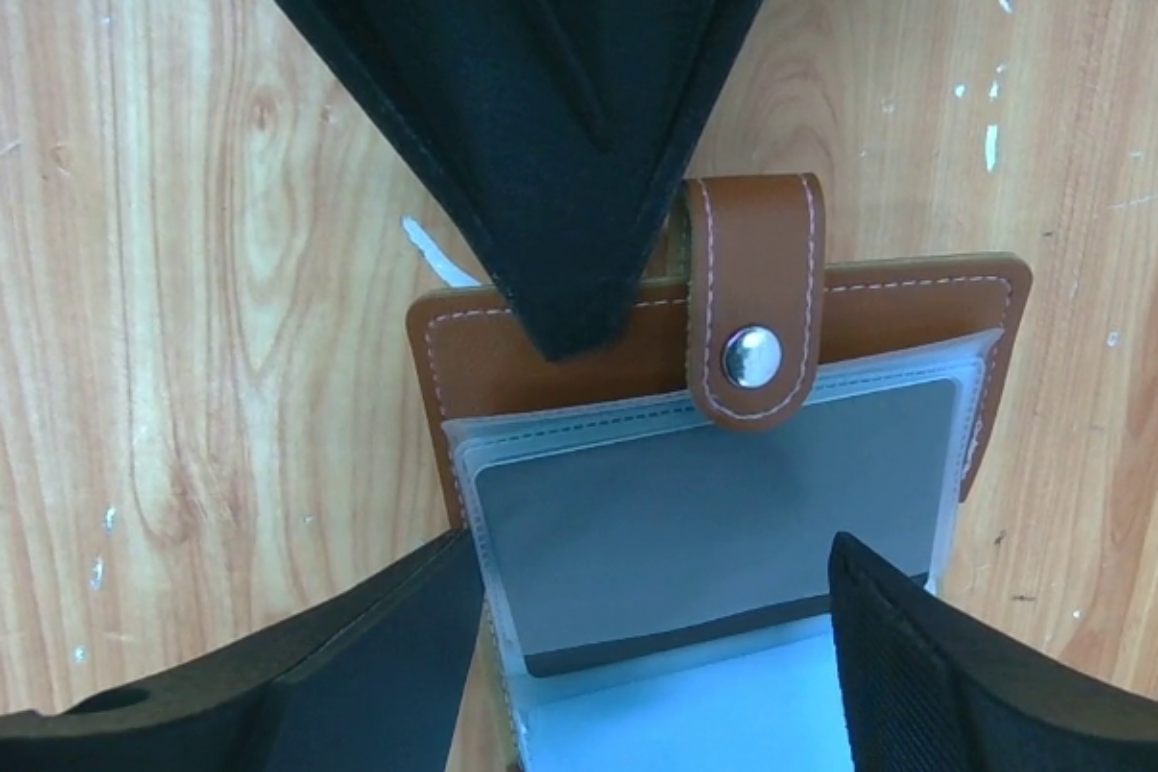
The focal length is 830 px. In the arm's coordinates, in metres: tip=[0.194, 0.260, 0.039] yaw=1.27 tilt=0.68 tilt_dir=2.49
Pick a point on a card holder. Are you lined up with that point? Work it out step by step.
Card holder: pixel (655, 488)
Where the gripper would land if lowered straight down: (646, 547)
Gap right in the image ≈ 0.002 m
Gap up in the image ≈ 0.012 m
Image right, in the arm's axes = (cos(yaw), sin(yaw)) = (cos(1.27), sin(1.27)) = (0.296, 0.955)
Image up, in the arm's axes = (-sin(yaw), cos(yaw)) = (-0.955, 0.296)
Move = gap right * image right + gap up * image up = 0.002 * (0.296, 0.955) + 0.012 * (-0.955, 0.296) = (-0.011, 0.005) m
New position = tip + move = (0.194, 0.260) + (-0.011, 0.005) = (0.183, 0.265) m
Length of the move = sqrt((-0.011)^2 + 0.005^2) = 0.012 m
Lined up (within 0.02 m)? 0.012 < 0.02, so yes
